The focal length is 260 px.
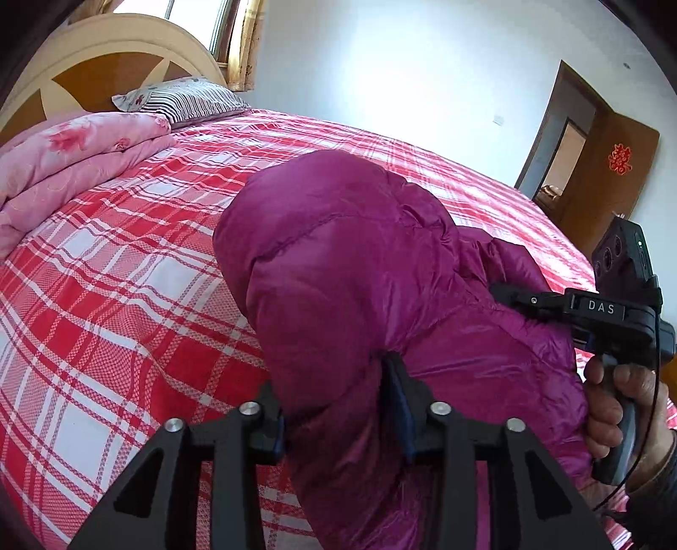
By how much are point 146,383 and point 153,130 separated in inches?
21.88

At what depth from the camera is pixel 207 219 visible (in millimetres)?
255

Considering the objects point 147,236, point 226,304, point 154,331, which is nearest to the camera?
point 154,331

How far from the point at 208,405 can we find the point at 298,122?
107.8cm

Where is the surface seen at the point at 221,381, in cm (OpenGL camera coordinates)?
(-7.3, -5.5, -13.8)

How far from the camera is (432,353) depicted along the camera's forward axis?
123 millimetres

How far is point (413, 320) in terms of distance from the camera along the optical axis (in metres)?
0.122

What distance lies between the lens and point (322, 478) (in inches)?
3.13

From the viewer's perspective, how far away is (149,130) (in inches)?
14.14

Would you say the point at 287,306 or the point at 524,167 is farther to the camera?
the point at 524,167

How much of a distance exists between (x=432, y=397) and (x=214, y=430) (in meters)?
0.073

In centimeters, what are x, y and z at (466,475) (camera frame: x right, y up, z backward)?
(3.0, -4.5, -4.6)

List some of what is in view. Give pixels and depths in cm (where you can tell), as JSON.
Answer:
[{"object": "brown door", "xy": [609, 178]}, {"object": "folded pink floral quilt", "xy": [64, 161]}, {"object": "striped pillow", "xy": [182, 100], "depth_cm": 55.5}, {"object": "arched headboard", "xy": [106, 64]}]

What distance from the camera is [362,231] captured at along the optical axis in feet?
0.366

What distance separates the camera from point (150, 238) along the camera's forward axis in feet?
0.688

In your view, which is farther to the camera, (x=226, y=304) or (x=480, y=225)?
(x=480, y=225)

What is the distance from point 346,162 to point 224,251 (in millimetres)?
84

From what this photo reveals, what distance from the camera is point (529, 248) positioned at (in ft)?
1.491
